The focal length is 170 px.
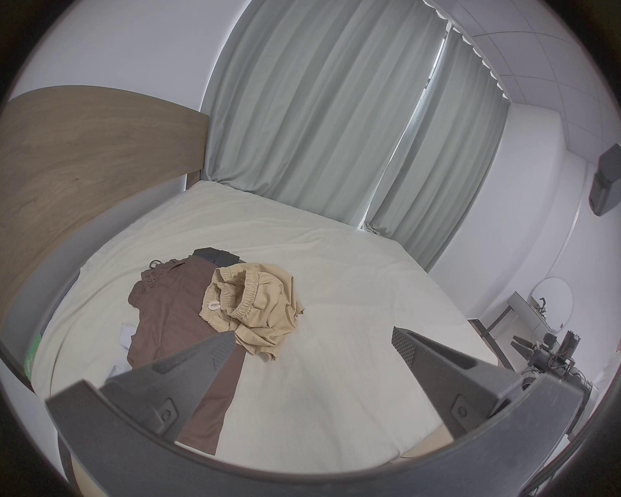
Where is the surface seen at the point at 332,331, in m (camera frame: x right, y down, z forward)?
(0.065, 0.249, 0.471)

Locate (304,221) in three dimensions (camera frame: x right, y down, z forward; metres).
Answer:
(-0.042, -0.183, 1.133)

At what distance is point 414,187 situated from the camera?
1377 mm

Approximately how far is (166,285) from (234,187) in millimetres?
1062

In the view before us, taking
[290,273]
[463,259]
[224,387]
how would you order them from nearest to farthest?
[224,387], [290,273], [463,259]

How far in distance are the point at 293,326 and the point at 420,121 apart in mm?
1731

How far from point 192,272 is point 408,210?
1846 mm

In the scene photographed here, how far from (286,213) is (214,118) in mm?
848

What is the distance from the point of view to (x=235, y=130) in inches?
37.96

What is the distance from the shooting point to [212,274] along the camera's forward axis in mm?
403

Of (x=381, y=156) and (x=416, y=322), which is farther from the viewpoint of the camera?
(x=381, y=156)

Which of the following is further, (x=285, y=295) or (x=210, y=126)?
(x=210, y=126)

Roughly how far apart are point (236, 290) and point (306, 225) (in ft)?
2.496

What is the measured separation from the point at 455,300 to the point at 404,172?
1.649m

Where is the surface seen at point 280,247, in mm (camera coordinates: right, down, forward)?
(-133, -7, 746)

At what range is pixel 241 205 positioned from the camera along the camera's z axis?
96.1cm

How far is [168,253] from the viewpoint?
433 mm

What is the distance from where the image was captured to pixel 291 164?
1.204 meters

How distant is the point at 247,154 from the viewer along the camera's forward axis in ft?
3.518

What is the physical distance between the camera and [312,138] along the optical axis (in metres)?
1.086

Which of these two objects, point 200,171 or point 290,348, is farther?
point 200,171

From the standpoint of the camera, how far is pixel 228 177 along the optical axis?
1.131m

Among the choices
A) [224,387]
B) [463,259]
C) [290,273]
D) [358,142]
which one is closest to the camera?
[224,387]
